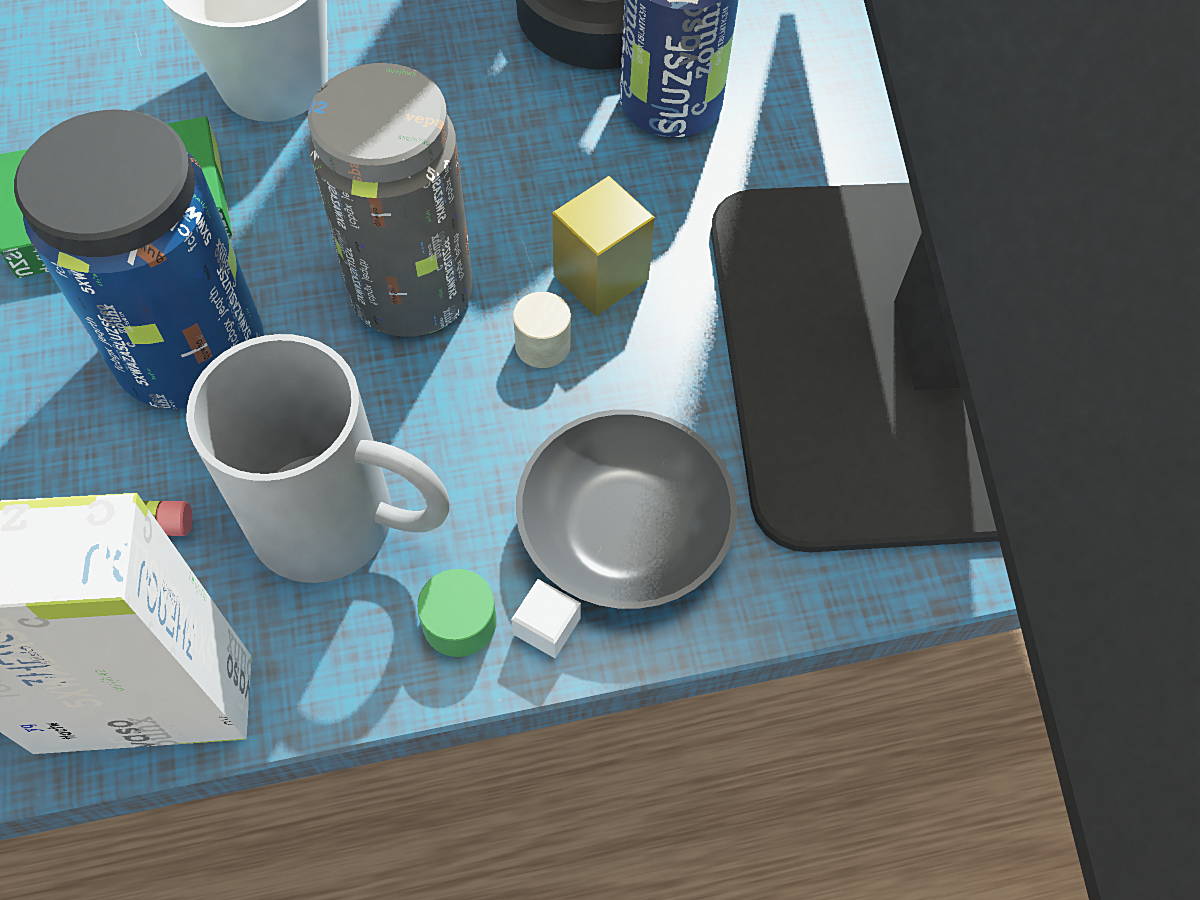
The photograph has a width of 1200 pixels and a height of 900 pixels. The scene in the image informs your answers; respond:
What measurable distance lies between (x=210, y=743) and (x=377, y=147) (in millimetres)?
271

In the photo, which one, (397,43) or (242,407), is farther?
(397,43)

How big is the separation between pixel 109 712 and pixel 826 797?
2.574ft

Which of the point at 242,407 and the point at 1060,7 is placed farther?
the point at 242,407

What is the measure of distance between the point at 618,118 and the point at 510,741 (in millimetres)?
641

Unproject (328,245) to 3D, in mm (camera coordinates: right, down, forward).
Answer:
(-149, -112, 668)

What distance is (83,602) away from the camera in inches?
15.32

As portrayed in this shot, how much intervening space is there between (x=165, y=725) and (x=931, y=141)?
1.371 feet

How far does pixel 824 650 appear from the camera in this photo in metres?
0.563

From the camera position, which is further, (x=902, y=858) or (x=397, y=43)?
(x=902, y=858)

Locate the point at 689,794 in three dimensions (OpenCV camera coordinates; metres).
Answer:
(0.083, 0.318, 1.123)

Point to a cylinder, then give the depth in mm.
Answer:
(542, 329), 610 mm

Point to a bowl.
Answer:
[626,508]

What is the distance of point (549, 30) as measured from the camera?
0.717 meters

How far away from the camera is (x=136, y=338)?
21.82 inches

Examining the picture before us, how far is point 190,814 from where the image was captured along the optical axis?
43.50 inches

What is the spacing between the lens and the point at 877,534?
1.903ft

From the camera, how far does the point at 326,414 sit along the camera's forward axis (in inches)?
22.22

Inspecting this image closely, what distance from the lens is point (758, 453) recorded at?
0.600 m
